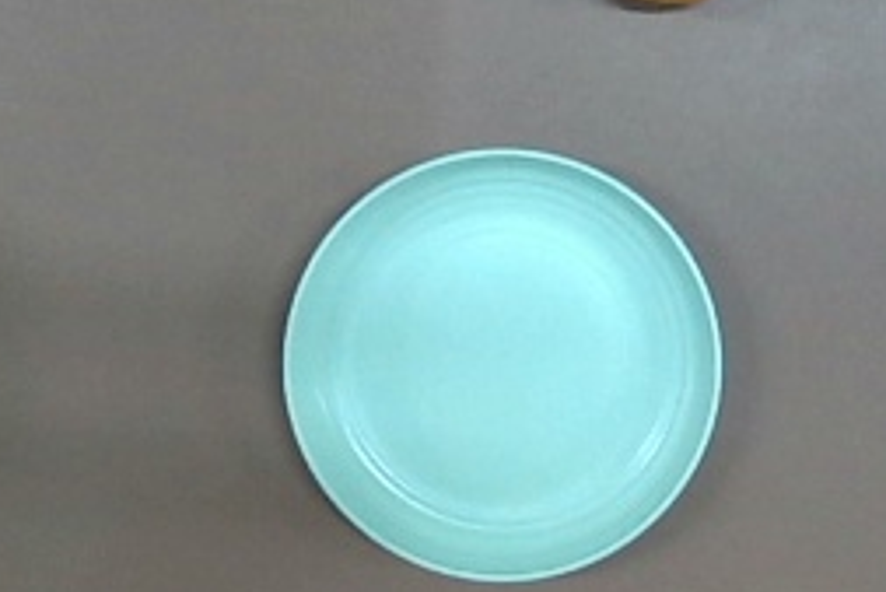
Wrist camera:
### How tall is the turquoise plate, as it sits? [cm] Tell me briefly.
I'd say 2.0 cm.

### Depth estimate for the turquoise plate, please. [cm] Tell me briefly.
Roughly 62.5 cm.

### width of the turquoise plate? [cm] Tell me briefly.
Maybe 19.7 cm.

